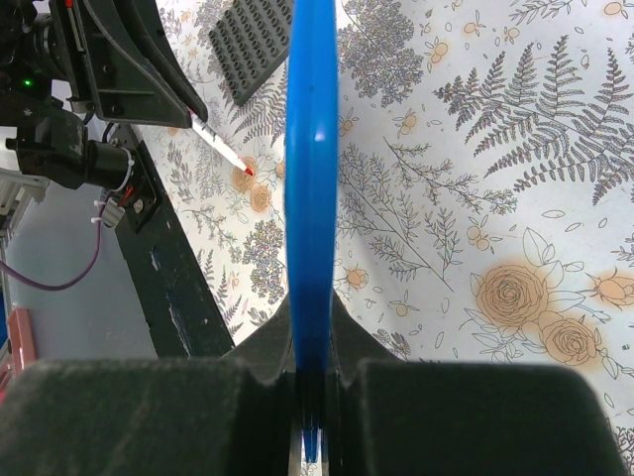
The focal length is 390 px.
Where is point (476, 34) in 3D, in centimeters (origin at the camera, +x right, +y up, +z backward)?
(11.9, 15.5, -28.8)

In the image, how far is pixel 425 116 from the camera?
30.4 cm

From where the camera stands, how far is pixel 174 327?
0.463 meters

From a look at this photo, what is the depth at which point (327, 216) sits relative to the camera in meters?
0.064

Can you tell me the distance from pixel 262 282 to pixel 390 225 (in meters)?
0.147

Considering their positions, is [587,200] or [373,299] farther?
[373,299]

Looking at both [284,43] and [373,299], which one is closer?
[373,299]

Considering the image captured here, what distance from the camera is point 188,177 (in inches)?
19.22

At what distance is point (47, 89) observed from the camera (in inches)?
14.82

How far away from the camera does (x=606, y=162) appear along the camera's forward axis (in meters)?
0.228

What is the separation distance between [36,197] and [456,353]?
904 millimetres

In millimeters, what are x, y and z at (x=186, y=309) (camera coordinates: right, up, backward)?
(-153, -79, -454)

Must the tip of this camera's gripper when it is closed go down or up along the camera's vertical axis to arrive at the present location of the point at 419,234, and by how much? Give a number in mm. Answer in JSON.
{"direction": "up", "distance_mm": 25}

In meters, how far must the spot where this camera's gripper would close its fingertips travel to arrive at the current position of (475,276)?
0.159

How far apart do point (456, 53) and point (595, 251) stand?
0.175 m

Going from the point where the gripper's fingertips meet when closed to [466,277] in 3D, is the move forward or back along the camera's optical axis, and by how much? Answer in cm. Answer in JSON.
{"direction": "forward", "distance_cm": 11.9}

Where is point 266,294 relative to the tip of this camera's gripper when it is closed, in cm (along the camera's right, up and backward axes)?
(-4.8, -3.1, -23.0)

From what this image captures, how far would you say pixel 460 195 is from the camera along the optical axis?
27.9 cm

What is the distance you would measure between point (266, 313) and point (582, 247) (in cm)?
26.2

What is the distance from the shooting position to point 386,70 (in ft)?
1.088

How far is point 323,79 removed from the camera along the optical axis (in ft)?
0.204

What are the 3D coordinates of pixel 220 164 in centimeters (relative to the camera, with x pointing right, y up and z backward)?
(-11.3, 9.1, -45.2)

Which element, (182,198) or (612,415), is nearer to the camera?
(612,415)

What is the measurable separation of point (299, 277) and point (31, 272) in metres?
0.931

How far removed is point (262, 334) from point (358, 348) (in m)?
0.024

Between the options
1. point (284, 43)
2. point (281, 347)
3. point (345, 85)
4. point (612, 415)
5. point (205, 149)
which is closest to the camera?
point (281, 347)

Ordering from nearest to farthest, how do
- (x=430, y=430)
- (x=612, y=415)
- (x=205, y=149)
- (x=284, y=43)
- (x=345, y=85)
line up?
(x=430, y=430)
(x=612, y=415)
(x=345, y=85)
(x=284, y=43)
(x=205, y=149)
